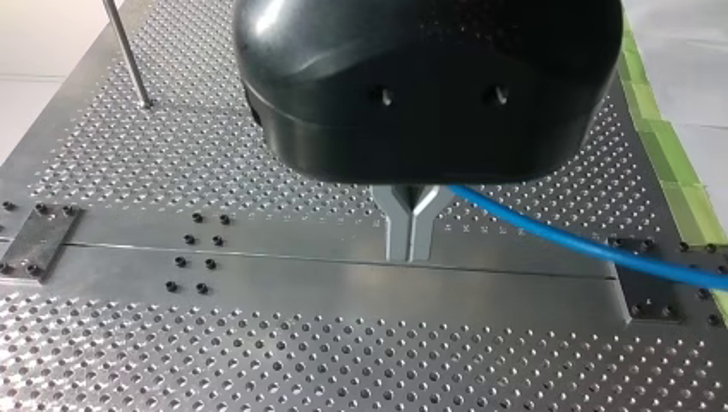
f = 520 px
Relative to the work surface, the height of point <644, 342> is 0 millimeters.
